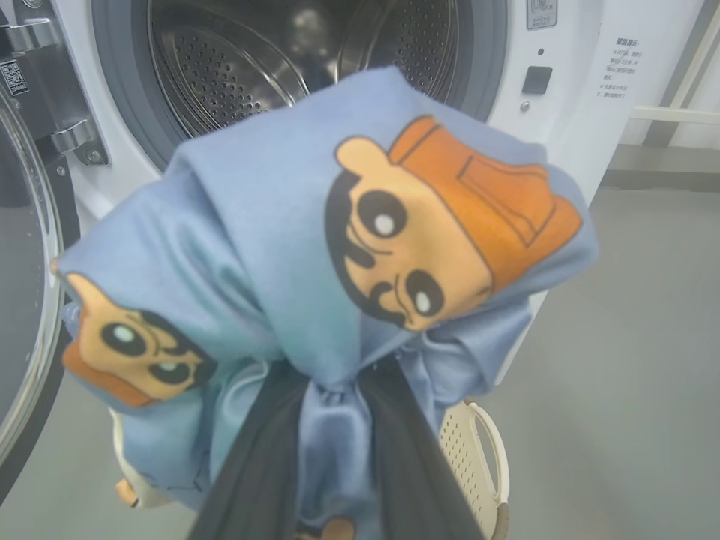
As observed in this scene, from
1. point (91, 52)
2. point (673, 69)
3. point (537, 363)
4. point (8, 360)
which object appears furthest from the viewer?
point (673, 69)

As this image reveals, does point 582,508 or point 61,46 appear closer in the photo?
point 61,46

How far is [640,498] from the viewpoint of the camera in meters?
0.458

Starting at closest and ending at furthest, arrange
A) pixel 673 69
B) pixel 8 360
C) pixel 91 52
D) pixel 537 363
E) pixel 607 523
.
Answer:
pixel 8 360
pixel 91 52
pixel 607 523
pixel 537 363
pixel 673 69

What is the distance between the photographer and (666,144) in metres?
1.314

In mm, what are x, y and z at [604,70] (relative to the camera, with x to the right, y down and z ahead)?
(199, -163, 292)

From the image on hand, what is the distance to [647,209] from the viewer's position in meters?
1.042

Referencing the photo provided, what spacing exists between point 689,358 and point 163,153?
85.4 cm

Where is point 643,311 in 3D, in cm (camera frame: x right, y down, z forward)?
(55.6, 8.2, 72.2)

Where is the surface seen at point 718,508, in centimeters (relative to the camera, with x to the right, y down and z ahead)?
(45.0, 29.9, 44.8)

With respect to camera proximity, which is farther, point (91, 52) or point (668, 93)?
point (668, 93)

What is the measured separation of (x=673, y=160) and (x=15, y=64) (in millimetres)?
1647

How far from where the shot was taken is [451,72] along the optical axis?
0.999 ft

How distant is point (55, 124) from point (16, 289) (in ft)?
0.414

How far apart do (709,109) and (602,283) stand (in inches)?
37.14

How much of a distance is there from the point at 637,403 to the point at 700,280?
44.5cm

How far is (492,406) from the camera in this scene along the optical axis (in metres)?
0.554

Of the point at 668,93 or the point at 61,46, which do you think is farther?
the point at 668,93

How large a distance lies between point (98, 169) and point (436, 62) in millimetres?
313

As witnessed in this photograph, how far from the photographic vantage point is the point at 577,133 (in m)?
0.325

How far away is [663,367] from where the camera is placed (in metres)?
0.620

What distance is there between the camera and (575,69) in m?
0.298

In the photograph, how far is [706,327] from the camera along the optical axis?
0.695 m
